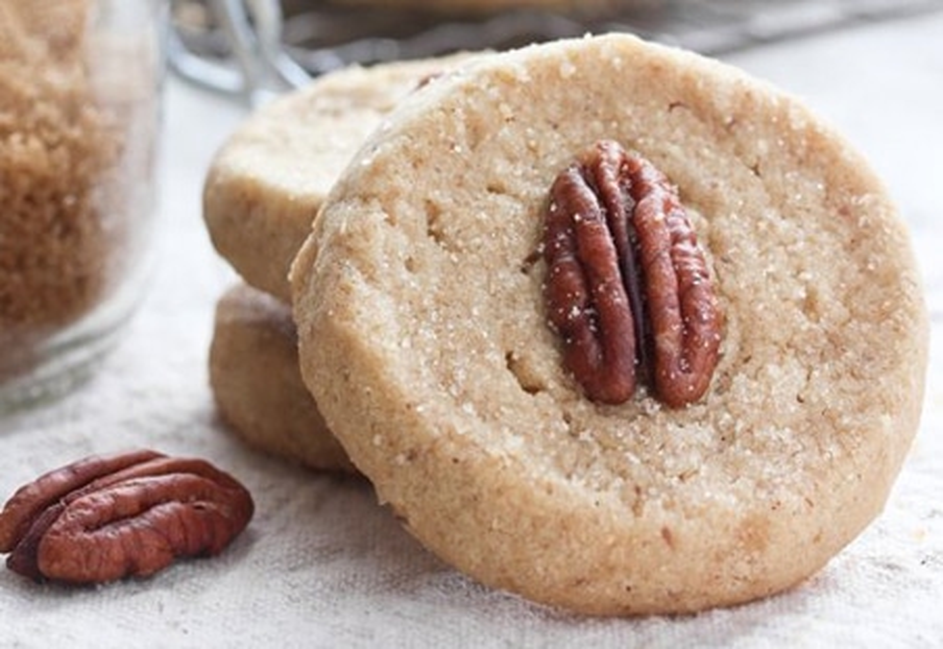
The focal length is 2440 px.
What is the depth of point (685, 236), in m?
0.250
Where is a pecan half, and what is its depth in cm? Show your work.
Location: (629, 280)
Edges: (591, 149), (668, 405)
Size in pixels = √((668 − 591)² + (405 − 149)²) = 267 px
Physical size ≈ 2.7 cm
Distance from the camera = focal length × physical size ÷ size in pixels = 2440 × 2.7 ÷ 267 = 24.7 cm
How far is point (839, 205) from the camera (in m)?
0.259
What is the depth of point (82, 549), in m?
0.246
